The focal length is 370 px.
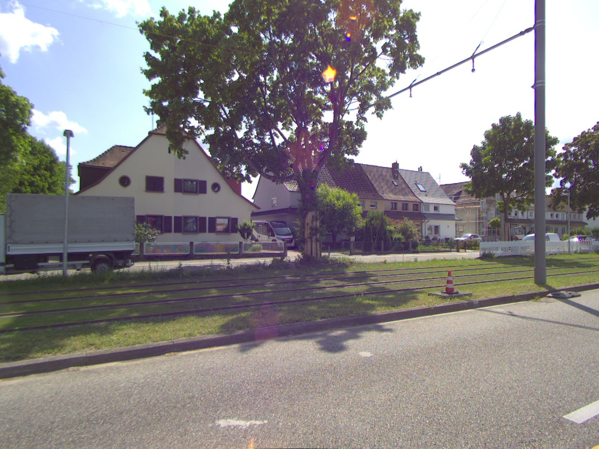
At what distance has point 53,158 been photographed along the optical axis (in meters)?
39.6

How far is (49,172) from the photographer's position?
39376 mm

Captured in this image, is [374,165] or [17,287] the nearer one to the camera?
[17,287]

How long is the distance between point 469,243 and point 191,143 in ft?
95.9

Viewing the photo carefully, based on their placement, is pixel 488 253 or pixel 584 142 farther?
pixel 584 142

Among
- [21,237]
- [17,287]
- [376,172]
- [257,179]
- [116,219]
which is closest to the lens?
[17,287]

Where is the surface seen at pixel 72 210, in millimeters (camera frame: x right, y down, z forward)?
(-7787, -456, 12698)

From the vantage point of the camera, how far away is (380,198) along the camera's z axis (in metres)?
44.0

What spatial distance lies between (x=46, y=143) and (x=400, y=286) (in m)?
43.4

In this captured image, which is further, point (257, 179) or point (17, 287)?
point (257, 179)

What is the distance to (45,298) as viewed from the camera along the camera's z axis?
8467 mm

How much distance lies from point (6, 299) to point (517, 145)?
27166mm

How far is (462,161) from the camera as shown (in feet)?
90.5

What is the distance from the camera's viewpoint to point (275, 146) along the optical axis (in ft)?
64.2

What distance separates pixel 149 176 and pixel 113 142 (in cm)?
549

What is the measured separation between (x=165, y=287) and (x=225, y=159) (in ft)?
29.6

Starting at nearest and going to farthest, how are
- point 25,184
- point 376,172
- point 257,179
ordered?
point 25,184 → point 257,179 → point 376,172

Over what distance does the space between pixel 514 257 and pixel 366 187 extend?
23790mm

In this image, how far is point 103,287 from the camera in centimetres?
1016

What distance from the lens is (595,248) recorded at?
99.9 feet

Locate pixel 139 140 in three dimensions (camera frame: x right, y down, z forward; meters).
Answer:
(-11.46, -5.82, 26.53)

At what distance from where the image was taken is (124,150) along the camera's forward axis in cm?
2948

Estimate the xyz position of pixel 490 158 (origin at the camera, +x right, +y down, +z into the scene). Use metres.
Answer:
(13.20, -4.35, 25.44)
